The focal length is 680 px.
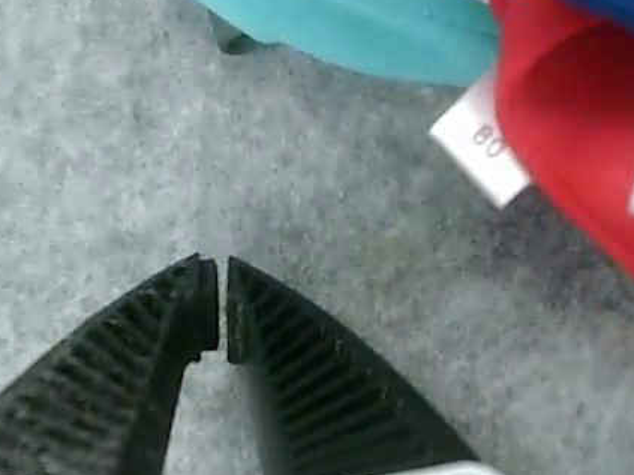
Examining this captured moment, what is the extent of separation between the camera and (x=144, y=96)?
0.134 metres

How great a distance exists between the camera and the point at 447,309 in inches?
5.52

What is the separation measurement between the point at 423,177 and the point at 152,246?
5.6 cm

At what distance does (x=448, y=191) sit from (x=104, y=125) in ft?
0.233

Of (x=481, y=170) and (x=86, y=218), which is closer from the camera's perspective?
(x=481, y=170)

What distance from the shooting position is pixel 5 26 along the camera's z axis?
0.131 meters

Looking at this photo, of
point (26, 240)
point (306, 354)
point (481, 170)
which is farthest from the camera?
point (26, 240)

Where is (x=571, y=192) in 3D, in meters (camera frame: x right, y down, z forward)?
(0.028, -0.005, 0.077)

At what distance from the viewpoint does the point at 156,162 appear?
13.4 cm

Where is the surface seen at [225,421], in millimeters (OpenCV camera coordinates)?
(-18, 36, 135)

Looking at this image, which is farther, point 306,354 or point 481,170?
point 306,354

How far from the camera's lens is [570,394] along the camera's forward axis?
0.468 feet

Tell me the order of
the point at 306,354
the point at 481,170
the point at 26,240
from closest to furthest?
the point at 481,170 → the point at 306,354 → the point at 26,240

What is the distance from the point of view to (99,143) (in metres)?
0.133

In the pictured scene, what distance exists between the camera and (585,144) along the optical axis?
2.97 inches

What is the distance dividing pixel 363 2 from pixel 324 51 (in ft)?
0.045

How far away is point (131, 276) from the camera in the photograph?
0.133m

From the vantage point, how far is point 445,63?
0.111 m

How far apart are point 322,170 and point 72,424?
71 mm

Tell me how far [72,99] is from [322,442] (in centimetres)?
8.5

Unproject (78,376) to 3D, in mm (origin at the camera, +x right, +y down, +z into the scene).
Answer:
(-34, 20, 95)

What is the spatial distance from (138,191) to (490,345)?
0.251 ft

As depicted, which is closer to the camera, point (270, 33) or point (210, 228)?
point (270, 33)
